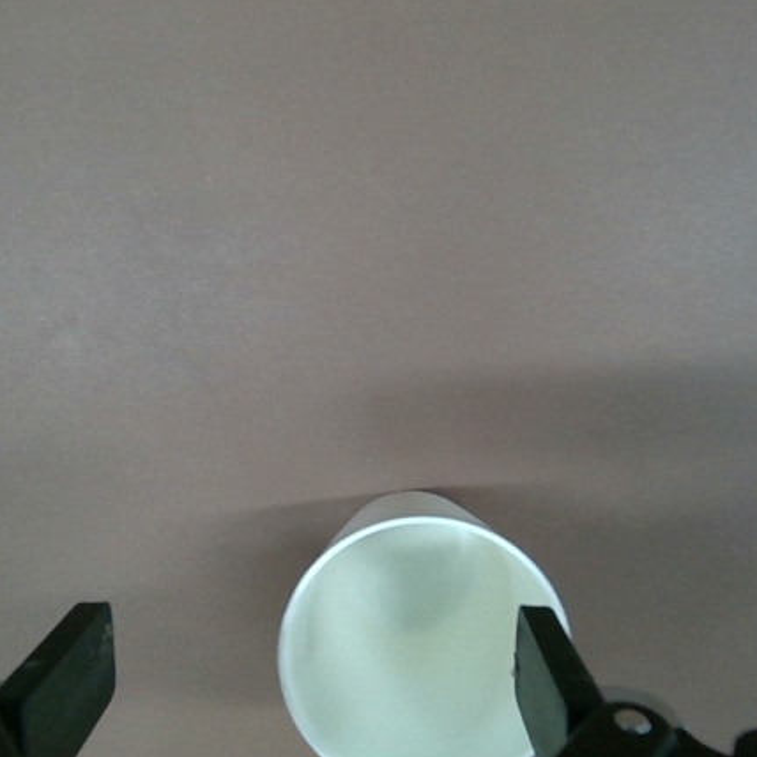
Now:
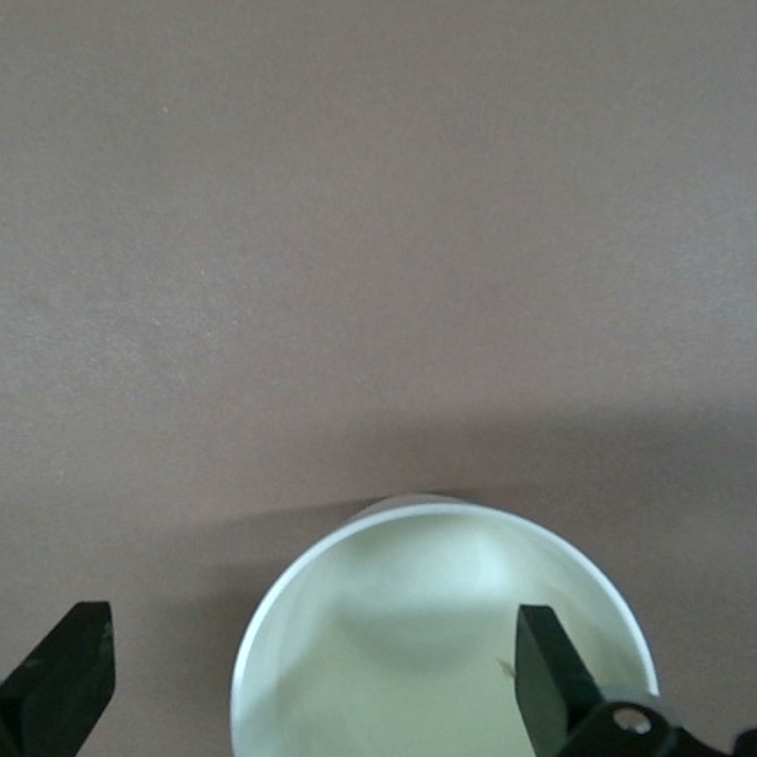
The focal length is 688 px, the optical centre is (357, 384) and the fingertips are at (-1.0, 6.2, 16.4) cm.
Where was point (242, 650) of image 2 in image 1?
[285, 620]
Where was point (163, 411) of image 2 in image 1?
[209, 422]
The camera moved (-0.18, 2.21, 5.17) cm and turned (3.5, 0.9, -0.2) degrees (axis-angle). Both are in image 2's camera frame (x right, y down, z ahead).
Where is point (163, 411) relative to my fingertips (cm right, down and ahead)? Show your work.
Same point in image 1: (209, 422)
Lens distortion: small
Corrected for the turn = (209, 422) rotated by (-3.5, -0.9, 0.2) degrees = (197, 464)
Parallax in y = 464 - 411 = 53 px
Pixels from centre = 464 - 384 = 80 px
Depth = (focal length * move down - pixels from centre * move ahead) / parallax = (688 * 2.21 - 80 * 5.17) / 53 = (1520.48 - 413.6) / 53 = 1106.88 / 53 = 20.9 cm
Right of the camera = (x - centre x) * depth / focal length = (163 - 357) * 20.9 / 688 = -5.9 cm
Down from the camera = (y - centre y) * depth / focal length = (411 - 384) * 20.9 / 688 = 0.8 cm
From the fingertips = (right, down, depth) - fingertips = (-5.9, 0.8, 20.9) - (-1.0, 6.2, 16.4) = (-4.9, -5.4, 4.5) cm
Between the fingers? no
